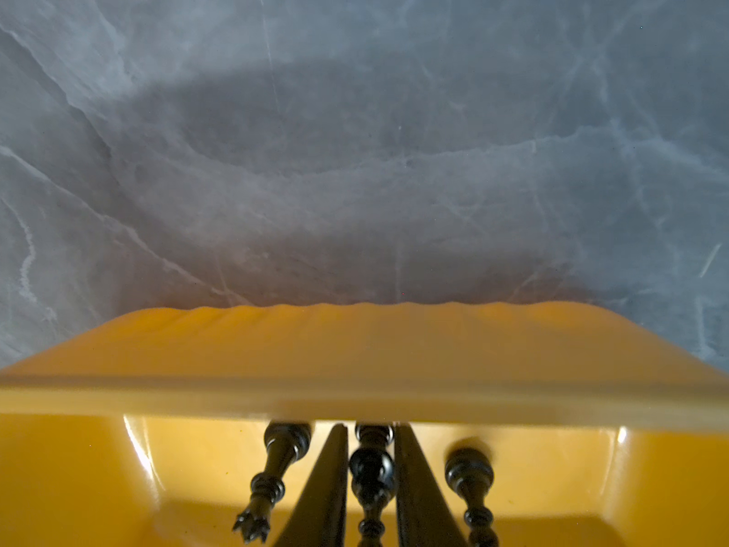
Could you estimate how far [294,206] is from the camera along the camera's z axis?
111 millimetres

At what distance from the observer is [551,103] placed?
0.092 m

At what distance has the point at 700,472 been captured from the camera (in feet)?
0.318

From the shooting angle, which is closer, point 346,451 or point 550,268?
point 346,451

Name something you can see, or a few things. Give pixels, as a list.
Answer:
- yellow tray [369, 393]

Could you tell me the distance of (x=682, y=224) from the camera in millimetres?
98

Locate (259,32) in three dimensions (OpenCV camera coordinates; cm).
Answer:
(-3.3, -7.1, 9.5)

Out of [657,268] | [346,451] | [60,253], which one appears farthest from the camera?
[60,253]

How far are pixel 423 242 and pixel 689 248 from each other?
8.8 centimetres

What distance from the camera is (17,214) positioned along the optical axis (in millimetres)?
125

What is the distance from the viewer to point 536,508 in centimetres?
13.7

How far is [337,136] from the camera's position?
0.102 m

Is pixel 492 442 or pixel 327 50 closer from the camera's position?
pixel 327 50

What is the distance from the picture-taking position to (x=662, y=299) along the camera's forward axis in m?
0.106

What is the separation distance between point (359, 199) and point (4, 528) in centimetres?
15.9

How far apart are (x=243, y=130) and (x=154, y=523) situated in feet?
0.605

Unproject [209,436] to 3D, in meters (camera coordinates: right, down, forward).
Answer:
(-0.071, 0.070, 0.145)

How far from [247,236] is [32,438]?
10.1cm
